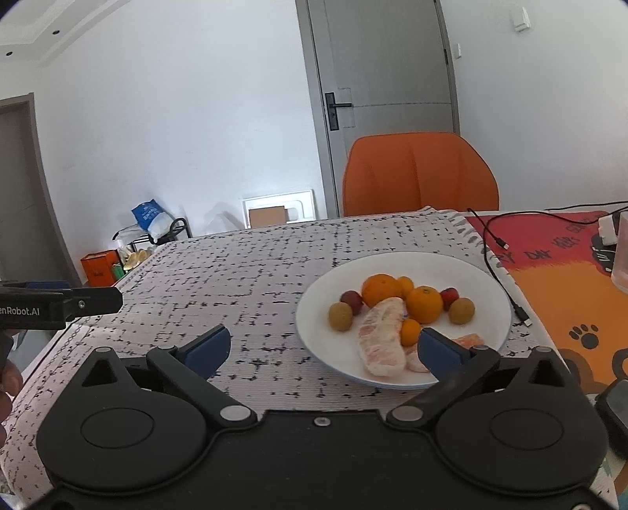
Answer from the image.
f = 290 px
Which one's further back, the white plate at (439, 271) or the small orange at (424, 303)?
The white plate

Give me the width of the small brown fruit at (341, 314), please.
2.4 centimeters

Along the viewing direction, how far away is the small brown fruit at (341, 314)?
28.1 centimeters

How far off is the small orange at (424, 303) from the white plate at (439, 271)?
7.1 centimeters

